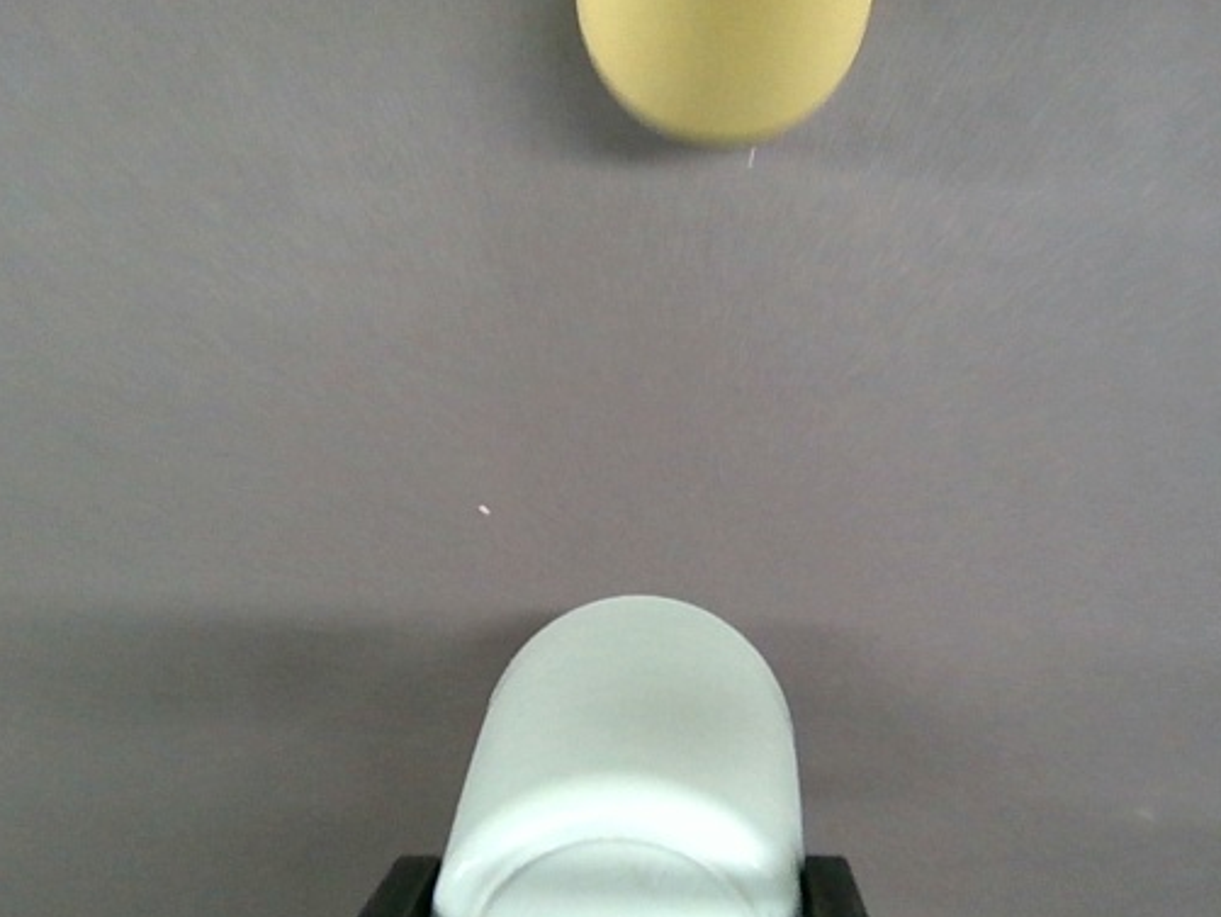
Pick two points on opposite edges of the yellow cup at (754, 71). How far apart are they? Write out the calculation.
Real span ≈ 6.4 cm
Edges: (597, 71), (847, 71)
Span in pixels = 847 − 597 = 250 px
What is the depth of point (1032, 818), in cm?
28.4
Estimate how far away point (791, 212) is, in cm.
25.5
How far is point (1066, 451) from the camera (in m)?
0.266
